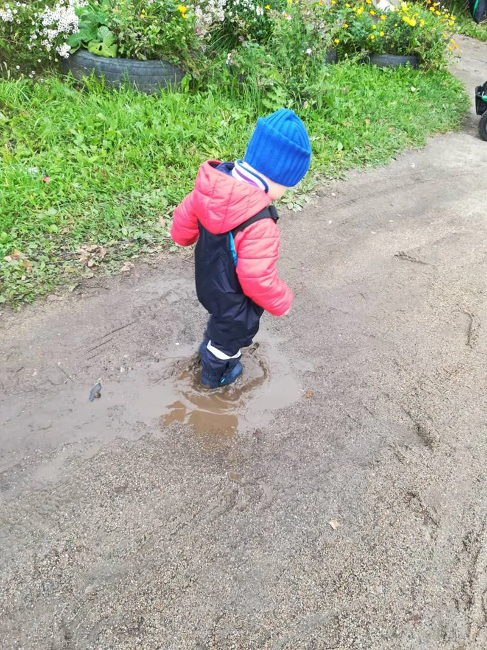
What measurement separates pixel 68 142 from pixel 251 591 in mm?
4318

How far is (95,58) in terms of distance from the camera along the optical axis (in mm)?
5316

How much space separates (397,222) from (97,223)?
109 inches

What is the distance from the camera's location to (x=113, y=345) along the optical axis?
10.1 ft

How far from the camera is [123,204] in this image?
13.9ft

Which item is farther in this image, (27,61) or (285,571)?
(27,61)

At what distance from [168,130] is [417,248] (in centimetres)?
269

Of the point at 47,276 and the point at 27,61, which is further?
the point at 27,61

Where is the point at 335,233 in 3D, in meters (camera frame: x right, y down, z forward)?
(0.83, -0.83, 4.45)

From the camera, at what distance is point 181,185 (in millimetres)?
4488

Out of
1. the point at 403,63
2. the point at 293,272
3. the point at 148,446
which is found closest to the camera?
the point at 148,446

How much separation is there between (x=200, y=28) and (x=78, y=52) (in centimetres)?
143

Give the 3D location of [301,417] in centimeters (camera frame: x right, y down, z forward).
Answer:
(32, 52, 278)

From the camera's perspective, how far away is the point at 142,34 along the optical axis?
210 inches

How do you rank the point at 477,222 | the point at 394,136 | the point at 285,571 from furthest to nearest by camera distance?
1. the point at 394,136
2. the point at 477,222
3. the point at 285,571

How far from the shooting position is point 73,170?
176 inches

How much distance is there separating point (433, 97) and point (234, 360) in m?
6.52

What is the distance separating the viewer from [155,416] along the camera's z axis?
8.82 feet

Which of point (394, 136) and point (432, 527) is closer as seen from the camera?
point (432, 527)

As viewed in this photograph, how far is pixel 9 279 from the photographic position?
3.43m

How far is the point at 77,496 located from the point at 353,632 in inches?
52.1

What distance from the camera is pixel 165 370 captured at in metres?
2.95

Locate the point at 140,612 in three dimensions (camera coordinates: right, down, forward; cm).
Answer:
(-40, 112, 192)
